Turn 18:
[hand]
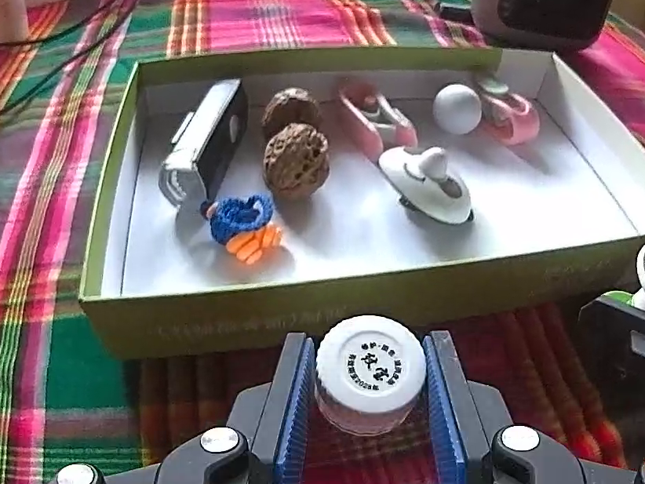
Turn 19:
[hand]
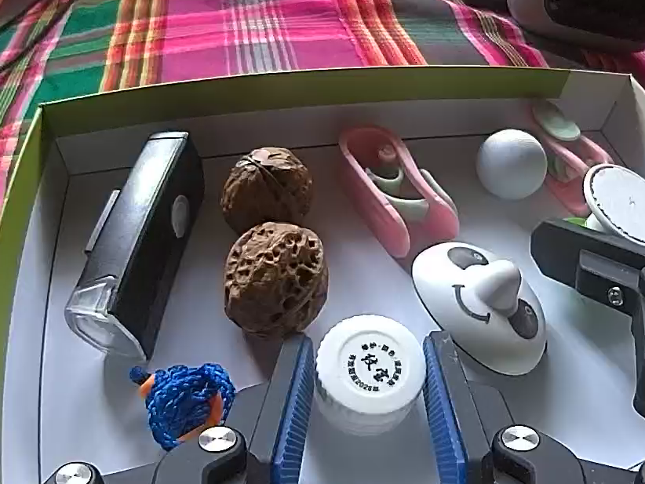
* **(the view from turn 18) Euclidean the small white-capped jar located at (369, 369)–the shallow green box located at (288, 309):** 4 cm
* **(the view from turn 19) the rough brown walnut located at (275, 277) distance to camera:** 12 cm
